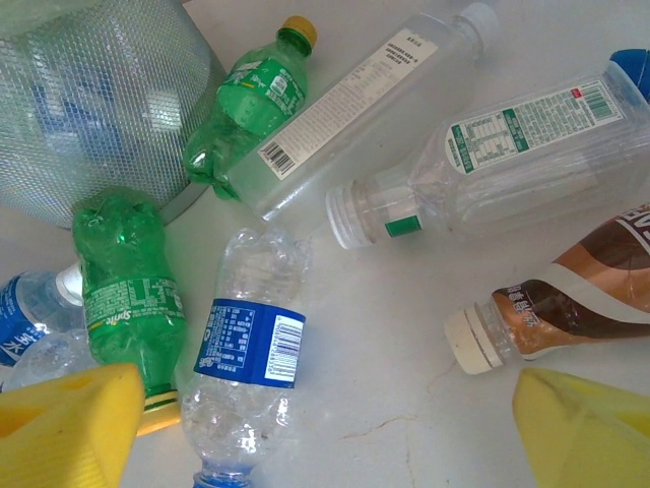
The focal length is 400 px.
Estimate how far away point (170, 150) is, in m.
0.300
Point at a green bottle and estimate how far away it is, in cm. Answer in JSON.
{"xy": [127, 285], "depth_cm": 25.4}
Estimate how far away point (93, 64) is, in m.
0.235
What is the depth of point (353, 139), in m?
0.243
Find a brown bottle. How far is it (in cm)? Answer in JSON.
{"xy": [569, 295], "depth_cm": 17.2}
